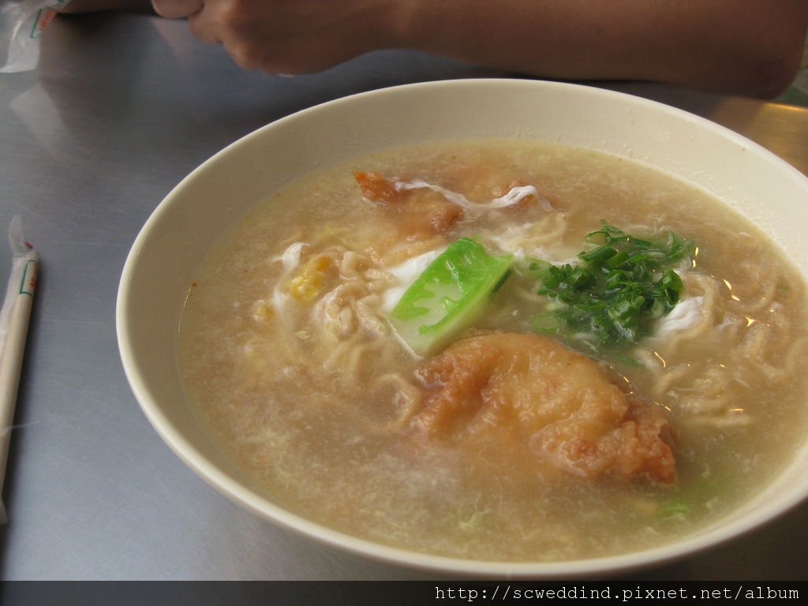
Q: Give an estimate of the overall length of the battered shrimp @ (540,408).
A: roughly 0.070 m
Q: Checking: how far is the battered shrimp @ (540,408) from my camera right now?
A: roughly 0.265 m
